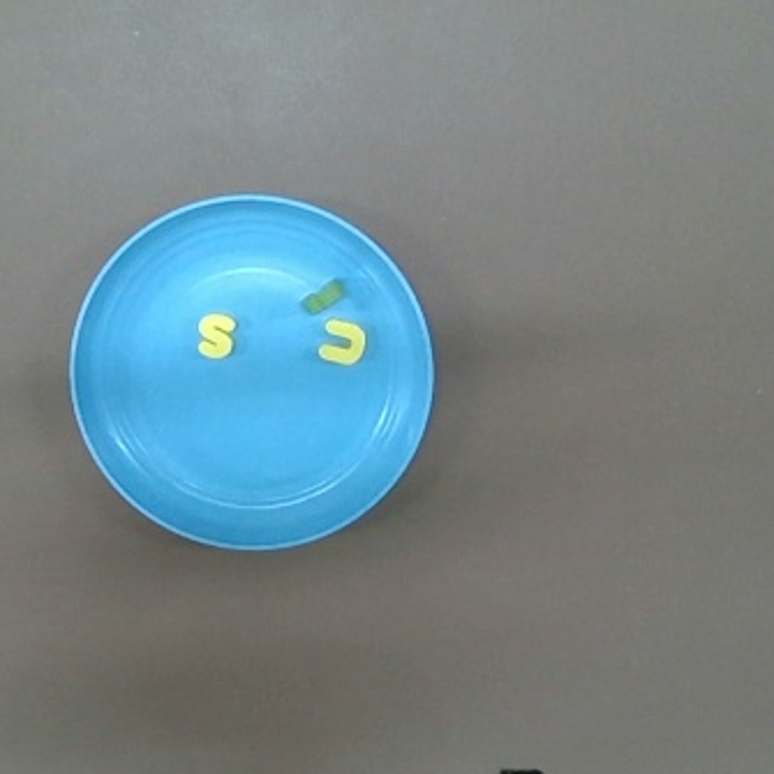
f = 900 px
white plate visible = no
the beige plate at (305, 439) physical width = not in view
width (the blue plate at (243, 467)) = 198 millimeters
